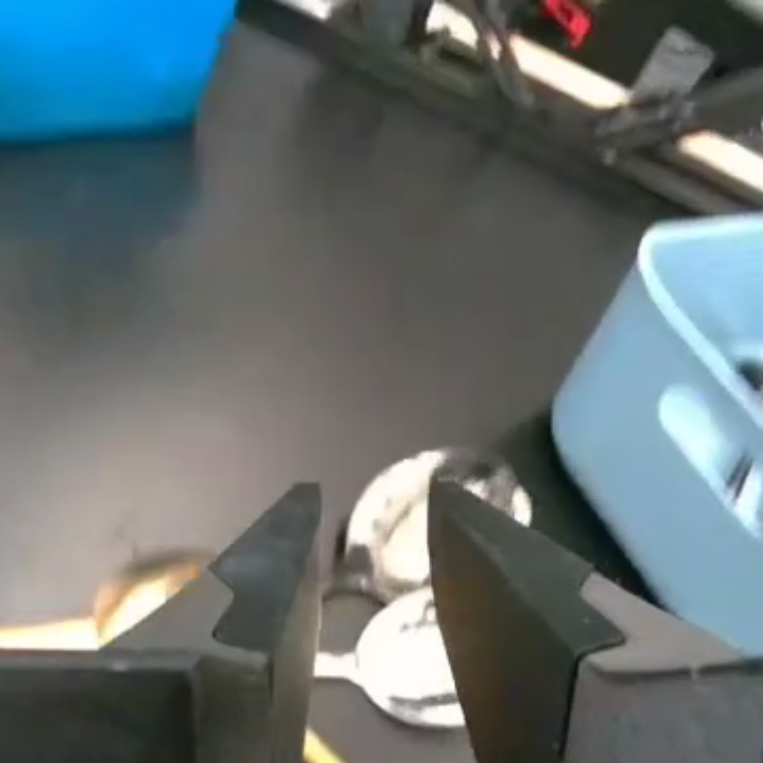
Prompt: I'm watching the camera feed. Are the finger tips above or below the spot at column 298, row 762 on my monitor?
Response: above

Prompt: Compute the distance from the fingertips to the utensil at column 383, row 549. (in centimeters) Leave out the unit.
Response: 9.8

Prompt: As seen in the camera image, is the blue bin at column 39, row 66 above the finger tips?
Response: yes

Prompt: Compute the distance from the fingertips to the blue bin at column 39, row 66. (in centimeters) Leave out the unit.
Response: 23.0

